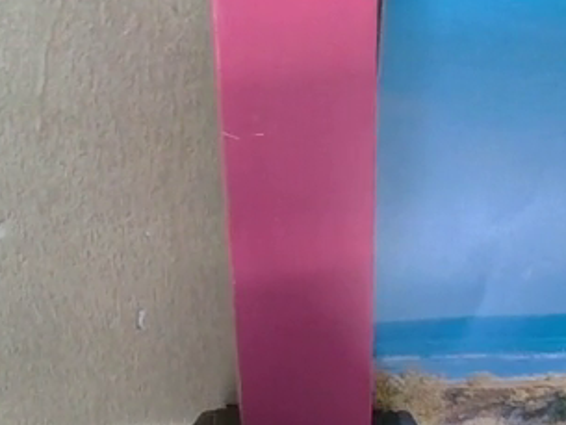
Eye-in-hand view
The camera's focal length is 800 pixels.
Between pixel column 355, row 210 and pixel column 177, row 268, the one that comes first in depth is pixel column 355, row 210.
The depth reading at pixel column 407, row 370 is 154 millimetres.
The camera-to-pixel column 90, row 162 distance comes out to 135 millimetres.
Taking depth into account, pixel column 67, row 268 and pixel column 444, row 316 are 70 millimetres apart.
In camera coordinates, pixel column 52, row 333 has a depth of 145 millimetres.
